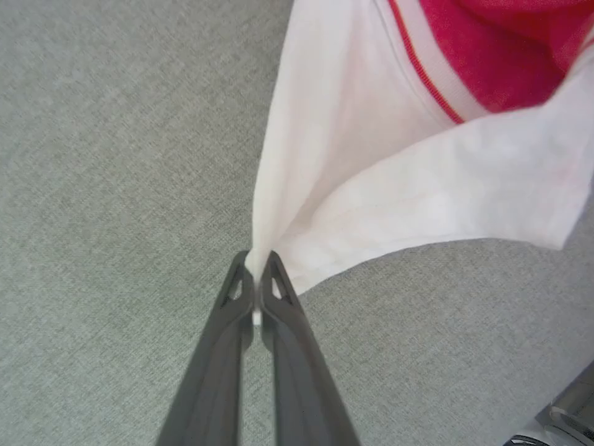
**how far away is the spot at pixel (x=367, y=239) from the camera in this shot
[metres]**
0.127 m.

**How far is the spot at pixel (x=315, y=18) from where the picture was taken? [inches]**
4.8 in.

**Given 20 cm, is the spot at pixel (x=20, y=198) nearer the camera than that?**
Yes.

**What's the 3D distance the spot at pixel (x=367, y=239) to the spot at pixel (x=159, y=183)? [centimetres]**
9.1 cm.

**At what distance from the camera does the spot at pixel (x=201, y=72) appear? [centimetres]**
12.8 cm.

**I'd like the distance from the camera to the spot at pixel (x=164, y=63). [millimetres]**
128 mm.

